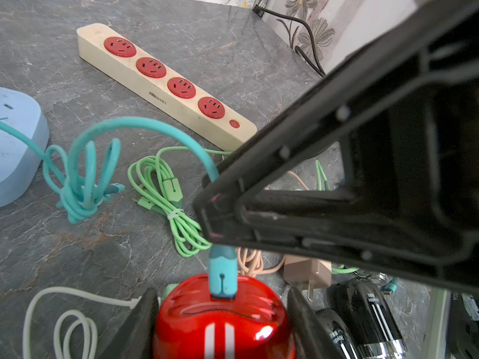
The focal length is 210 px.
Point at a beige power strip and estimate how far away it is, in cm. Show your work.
Pixel: (114, 55)
Endpoints: (151, 103), (173, 70)
Span in pixels = sqrt((173 - 151)**2 + (103 - 70)**2) = 40 px
Physical span ~ 5.1 cm
Depth = focal length * physical span / span in pixels = 210 * 5.1 / 40 = 26.8 cm
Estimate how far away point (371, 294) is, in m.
0.209
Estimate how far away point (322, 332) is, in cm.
6.9
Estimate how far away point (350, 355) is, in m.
0.169
